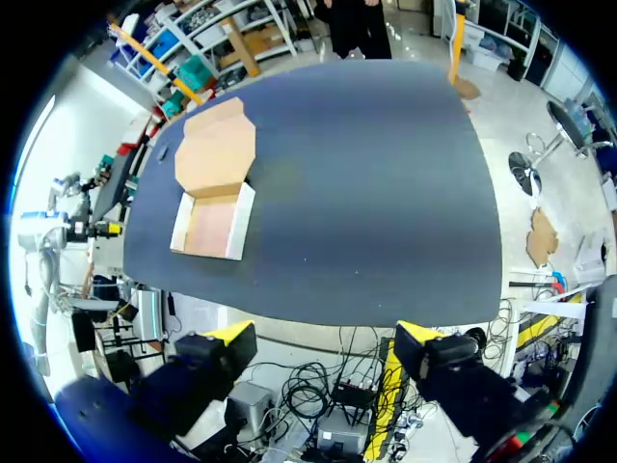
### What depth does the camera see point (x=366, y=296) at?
Around 29.9 cm.

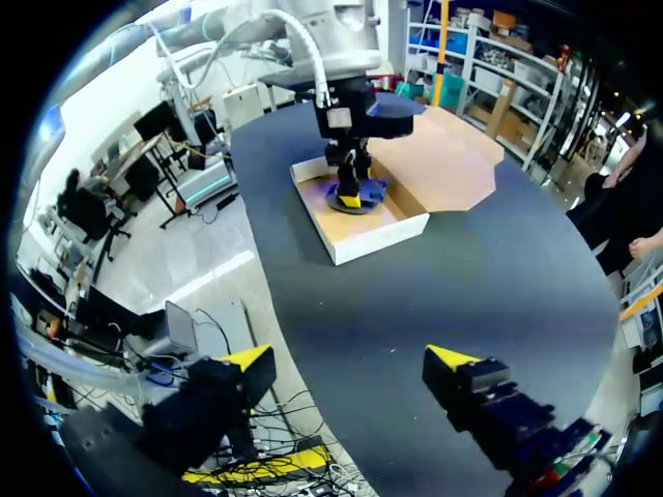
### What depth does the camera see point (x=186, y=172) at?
Around 132.6 cm.

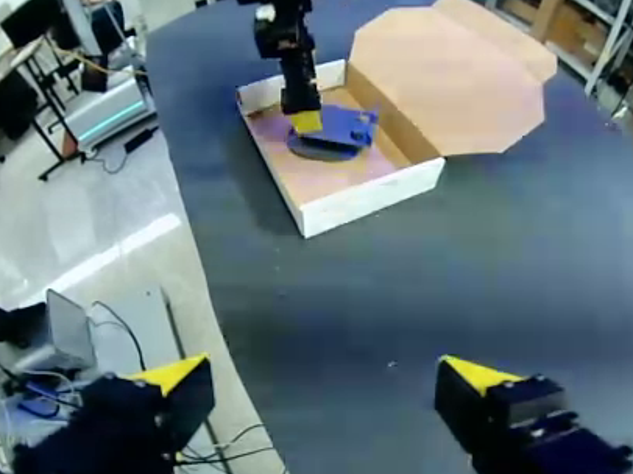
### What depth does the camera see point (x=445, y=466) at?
Around 18.6 cm.

